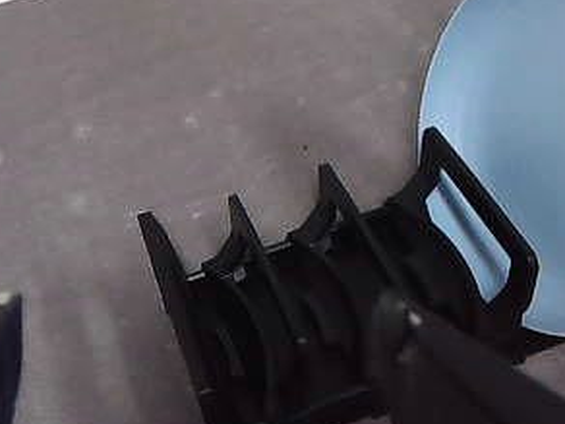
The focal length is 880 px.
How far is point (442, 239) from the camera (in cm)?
50.8
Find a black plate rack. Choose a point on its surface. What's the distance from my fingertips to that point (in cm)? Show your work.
Where the fingertips would meet: pixel (199, 322), depth ≈ 13.3 cm
Black plate rack: pixel (244, 357), depth ≈ 47.8 cm
Forward = object depth - fingertip depth = 47.8 - 13.3 = 34.5 cm
Right of the fingertips ≈ 2.4 cm
Down from the fingertips ≈ 8.9 cm
Straight-line distance = sqrt(forward^2 + right^2 + down^2) = sqrt(34.5^2 + 2.4^2 + 8.9^2) = 35.7 cm
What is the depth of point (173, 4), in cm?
76.0
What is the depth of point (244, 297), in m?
0.495
